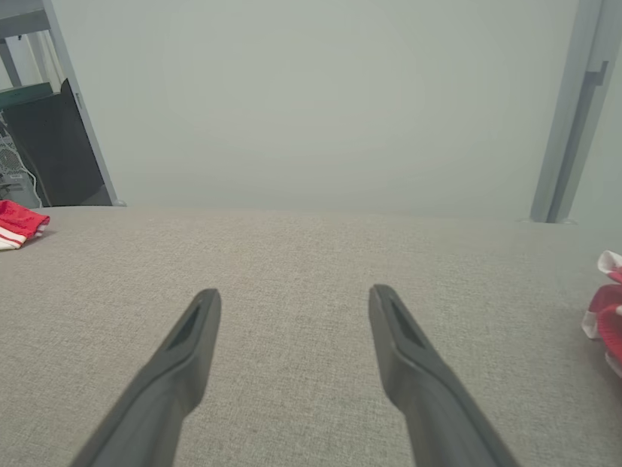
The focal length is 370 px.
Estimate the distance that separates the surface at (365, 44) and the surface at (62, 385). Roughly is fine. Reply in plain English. Taking depth into account, the surface at (365, 44) and the surface at (62, 385) are 0.66 m apart.
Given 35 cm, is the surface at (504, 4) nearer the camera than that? nope
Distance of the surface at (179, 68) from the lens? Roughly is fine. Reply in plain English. The camera sees the surface at (179, 68) at a depth of 0.77 m.
